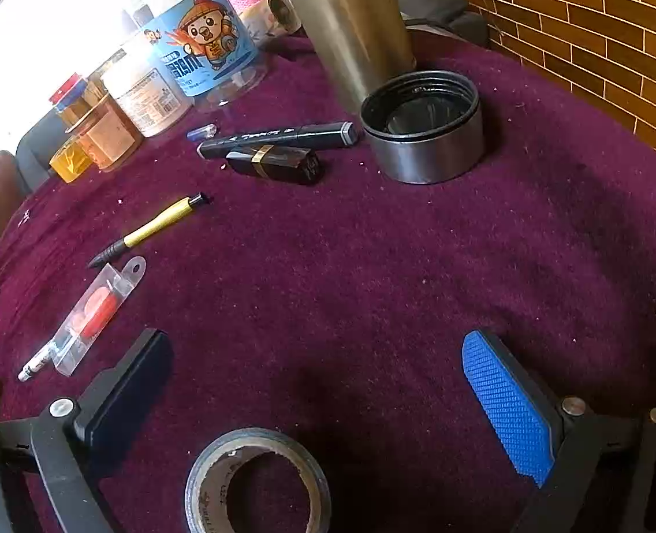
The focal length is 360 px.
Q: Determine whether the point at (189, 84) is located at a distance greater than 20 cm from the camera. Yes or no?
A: yes
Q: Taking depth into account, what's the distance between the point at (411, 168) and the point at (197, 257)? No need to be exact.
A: Straight line: 14 cm.
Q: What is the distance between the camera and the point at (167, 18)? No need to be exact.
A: 25 cm.
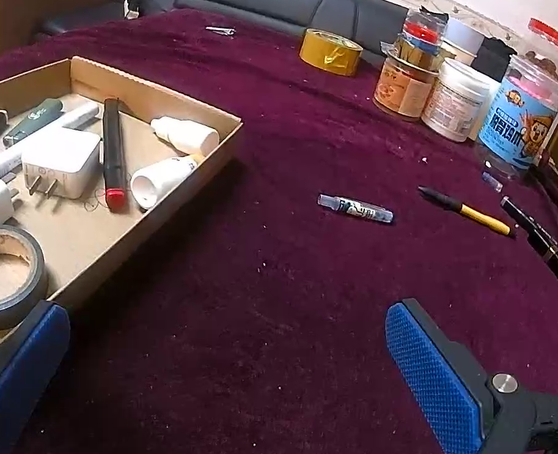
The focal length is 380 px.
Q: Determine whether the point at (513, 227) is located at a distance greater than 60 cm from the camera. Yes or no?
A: no
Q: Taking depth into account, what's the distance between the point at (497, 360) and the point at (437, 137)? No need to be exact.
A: Straight line: 36 cm.
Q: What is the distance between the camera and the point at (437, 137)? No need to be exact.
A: 50 cm.
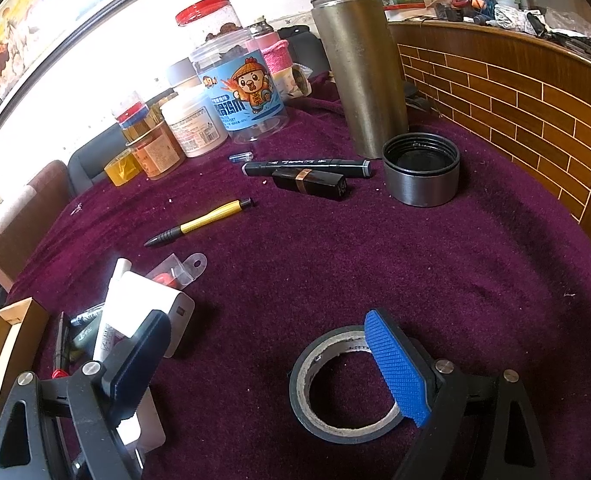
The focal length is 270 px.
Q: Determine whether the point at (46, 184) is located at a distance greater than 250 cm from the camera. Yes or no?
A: no
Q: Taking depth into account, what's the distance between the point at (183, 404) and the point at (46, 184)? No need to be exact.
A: Straight line: 187 cm.
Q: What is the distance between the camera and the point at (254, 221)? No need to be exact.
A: 24 cm.
